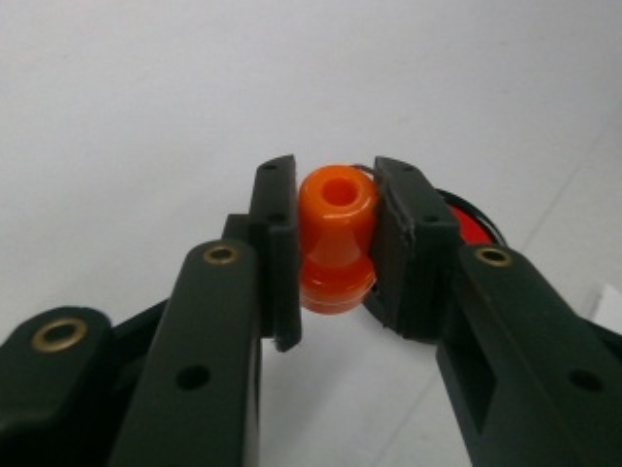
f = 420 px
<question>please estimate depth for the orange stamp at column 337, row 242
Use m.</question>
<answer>Maybe 0.101 m.</answer>
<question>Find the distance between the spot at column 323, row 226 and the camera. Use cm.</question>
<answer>9.8 cm, roughly.</answer>
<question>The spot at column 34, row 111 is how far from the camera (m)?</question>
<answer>About 0.187 m from the camera.</answer>
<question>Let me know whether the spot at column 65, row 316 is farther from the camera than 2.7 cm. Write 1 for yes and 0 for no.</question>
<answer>1</answer>
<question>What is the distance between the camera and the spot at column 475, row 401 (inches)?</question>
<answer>It's roughly 2.8 in from the lens.</answer>
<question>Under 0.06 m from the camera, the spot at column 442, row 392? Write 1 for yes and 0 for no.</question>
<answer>0</answer>
